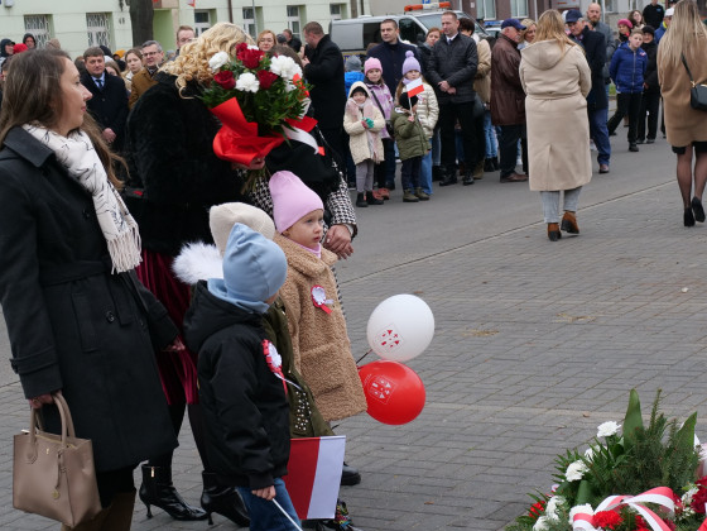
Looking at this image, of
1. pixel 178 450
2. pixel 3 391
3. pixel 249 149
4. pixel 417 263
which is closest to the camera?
pixel 249 149

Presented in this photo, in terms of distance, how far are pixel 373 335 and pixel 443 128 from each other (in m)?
13.7

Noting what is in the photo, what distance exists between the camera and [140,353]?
4811mm

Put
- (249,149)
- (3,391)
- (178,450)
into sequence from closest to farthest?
(249,149)
(178,450)
(3,391)

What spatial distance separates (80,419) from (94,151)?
3.04 ft

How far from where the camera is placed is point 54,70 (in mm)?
4762

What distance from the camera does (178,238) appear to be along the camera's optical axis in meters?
5.96

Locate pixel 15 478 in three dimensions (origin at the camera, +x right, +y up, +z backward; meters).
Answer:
(-1.12, -0.71, -4.65)

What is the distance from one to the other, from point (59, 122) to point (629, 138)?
17375 millimetres

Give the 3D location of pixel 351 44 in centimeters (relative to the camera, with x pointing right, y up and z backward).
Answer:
(-3, 457, -2920)

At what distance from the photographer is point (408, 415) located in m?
5.93

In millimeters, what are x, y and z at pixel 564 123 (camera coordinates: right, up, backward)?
(1980, 1329, -13004)

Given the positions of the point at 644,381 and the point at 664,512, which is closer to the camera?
the point at 664,512

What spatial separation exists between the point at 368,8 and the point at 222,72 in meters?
50.4

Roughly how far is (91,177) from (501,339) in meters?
4.83

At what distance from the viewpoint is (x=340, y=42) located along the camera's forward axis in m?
29.4

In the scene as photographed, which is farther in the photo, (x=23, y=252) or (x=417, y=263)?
(x=417, y=263)

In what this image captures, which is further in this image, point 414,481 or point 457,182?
point 457,182

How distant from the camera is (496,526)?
18.3 feet

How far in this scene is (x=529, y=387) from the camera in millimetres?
7800

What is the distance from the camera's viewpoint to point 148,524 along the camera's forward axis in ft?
20.2

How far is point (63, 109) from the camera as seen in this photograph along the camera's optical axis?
476 cm

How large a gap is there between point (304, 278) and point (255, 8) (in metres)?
42.2
